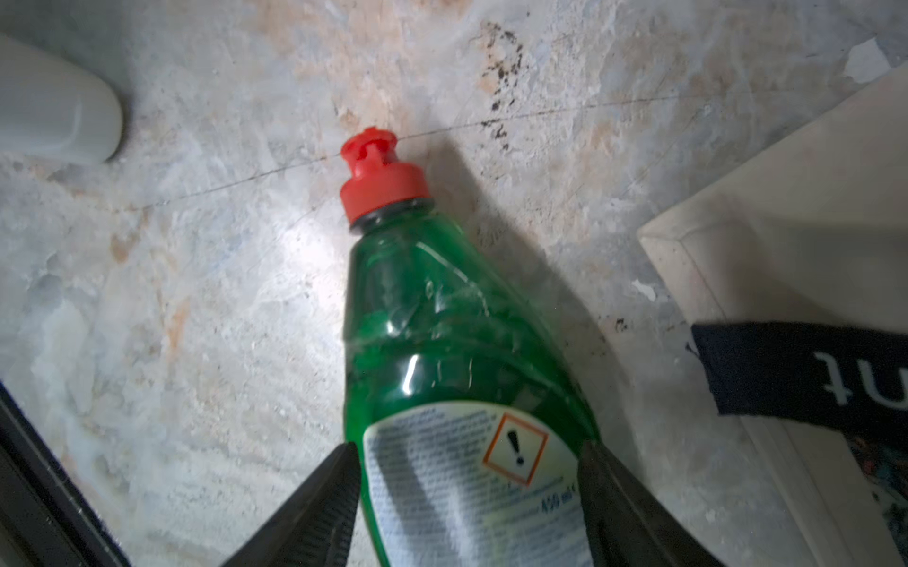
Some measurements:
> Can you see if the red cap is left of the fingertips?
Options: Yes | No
Yes
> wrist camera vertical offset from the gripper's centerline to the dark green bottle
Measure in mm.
up: 15 millimeters
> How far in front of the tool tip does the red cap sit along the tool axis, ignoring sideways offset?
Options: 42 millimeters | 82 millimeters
42 millimeters
